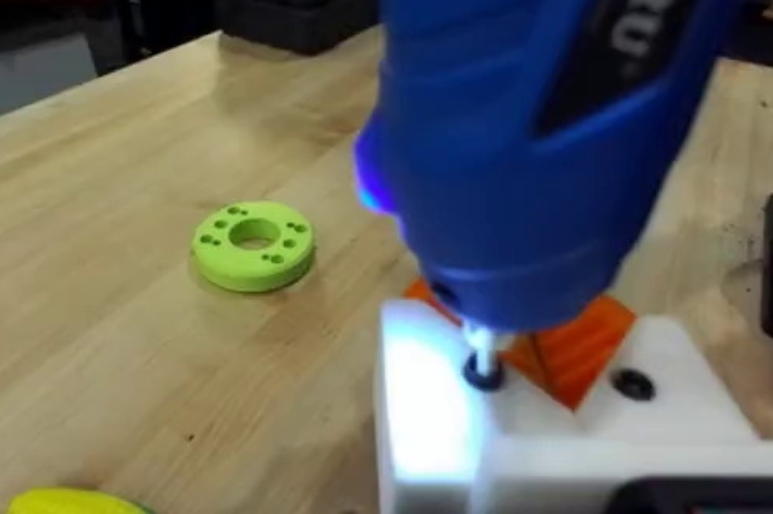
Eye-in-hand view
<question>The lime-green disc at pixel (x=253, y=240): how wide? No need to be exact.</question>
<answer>Close to 9 cm.</answer>
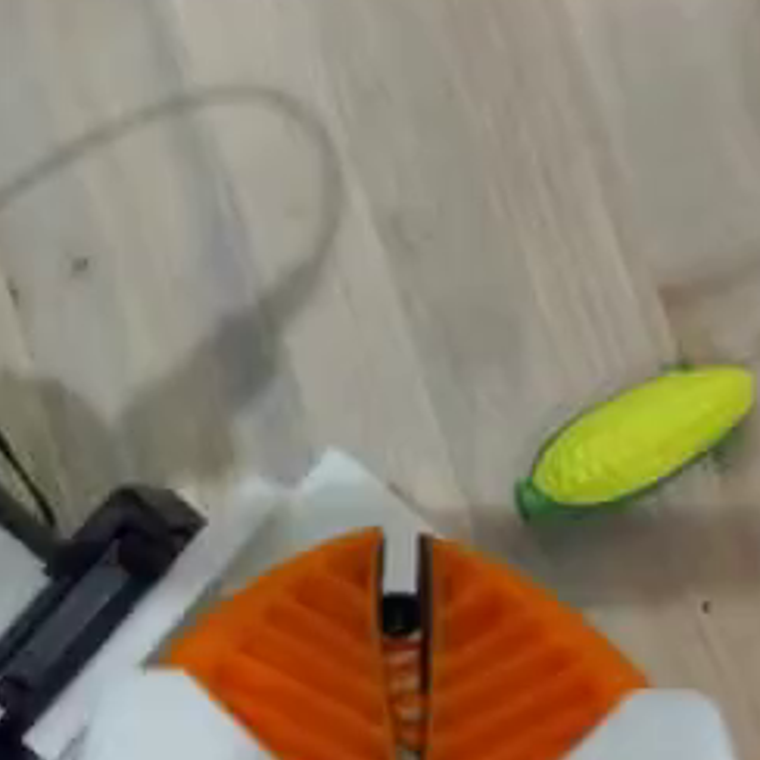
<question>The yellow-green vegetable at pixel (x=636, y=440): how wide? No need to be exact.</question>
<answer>Close to 3 cm.</answer>
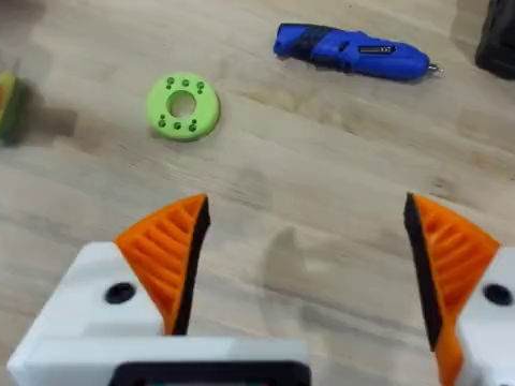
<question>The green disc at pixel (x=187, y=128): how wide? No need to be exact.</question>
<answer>Close to 9 cm.</answer>
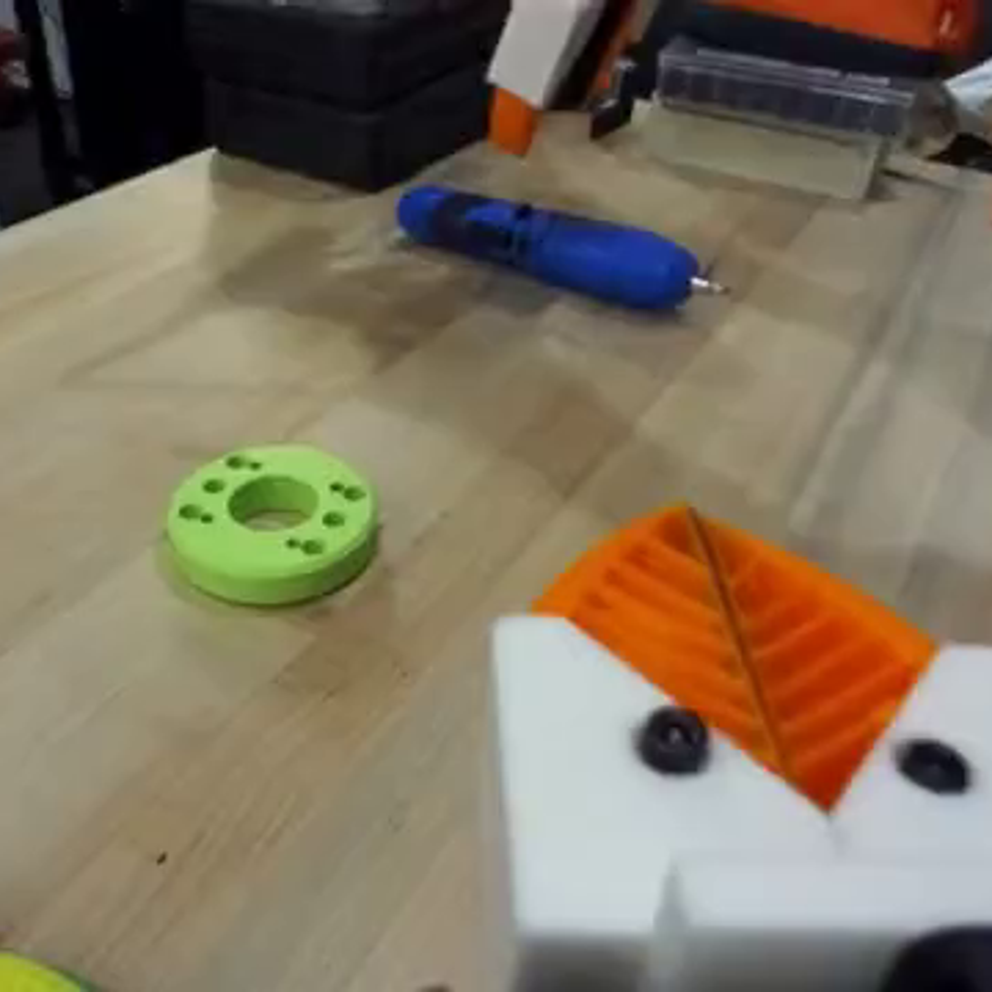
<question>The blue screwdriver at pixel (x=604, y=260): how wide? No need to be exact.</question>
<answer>Close to 4 cm.</answer>
